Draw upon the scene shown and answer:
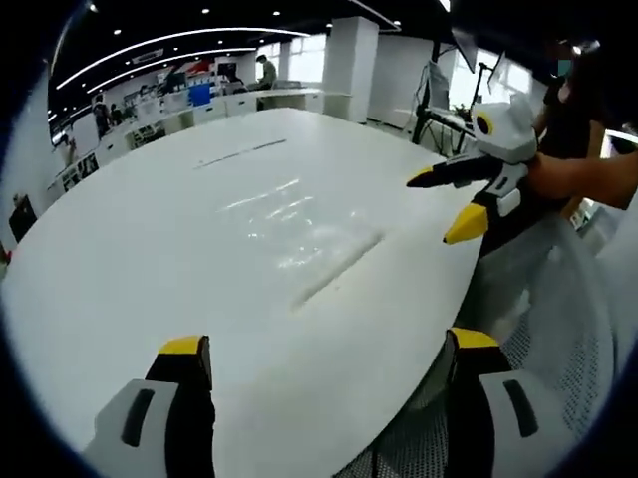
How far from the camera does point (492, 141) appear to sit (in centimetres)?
16.7

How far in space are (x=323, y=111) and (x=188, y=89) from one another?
2196 millimetres

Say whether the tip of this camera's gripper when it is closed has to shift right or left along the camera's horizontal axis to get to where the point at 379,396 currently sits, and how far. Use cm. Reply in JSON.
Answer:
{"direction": "right", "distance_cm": 5.0}

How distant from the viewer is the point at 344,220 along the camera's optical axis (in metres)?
0.319

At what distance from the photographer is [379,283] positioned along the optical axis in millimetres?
240

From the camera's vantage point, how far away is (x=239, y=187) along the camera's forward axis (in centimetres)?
36.7

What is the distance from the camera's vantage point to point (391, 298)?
0.225 meters

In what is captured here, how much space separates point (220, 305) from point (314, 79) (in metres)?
5.393

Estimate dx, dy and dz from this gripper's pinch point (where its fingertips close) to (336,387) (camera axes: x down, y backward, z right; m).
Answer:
(0.078, -0.027, 0.012)

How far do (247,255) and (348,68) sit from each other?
4513mm

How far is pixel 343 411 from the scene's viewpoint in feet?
0.440

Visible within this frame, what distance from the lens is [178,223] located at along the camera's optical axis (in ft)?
0.929

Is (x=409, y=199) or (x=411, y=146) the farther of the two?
(x=411, y=146)

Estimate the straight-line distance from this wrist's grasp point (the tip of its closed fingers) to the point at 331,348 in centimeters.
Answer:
7.5

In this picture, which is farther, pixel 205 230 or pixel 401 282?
pixel 205 230

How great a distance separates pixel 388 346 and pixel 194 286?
8.70 inches

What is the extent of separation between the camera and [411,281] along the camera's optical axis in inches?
9.61

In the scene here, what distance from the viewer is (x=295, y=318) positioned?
0.199 m

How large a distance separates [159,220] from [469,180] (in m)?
0.477

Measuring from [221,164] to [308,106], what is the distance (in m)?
2.930

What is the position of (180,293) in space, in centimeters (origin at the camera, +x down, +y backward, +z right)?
(6.2, -19.8, -16.7)

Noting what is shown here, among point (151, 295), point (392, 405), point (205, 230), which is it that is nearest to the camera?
point (392, 405)

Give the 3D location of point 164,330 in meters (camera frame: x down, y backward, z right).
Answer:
(0.096, -0.162, -0.171)

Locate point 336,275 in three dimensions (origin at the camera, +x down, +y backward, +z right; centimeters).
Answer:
(4.1, -24.3, 1.3)

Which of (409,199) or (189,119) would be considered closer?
(409,199)

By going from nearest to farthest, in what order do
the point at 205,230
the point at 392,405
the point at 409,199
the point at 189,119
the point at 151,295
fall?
the point at 392,405 → the point at 151,295 → the point at 205,230 → the point at 409,199 → the point at 189,119

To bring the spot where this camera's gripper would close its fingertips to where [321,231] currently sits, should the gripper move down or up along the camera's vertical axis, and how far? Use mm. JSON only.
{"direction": "up", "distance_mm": 62}
